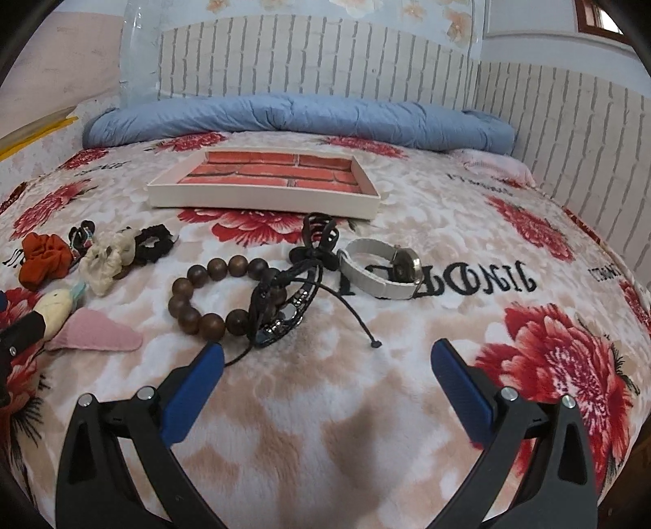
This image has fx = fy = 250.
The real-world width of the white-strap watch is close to 78 mm.
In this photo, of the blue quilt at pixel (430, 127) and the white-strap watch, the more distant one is the blue quilt.
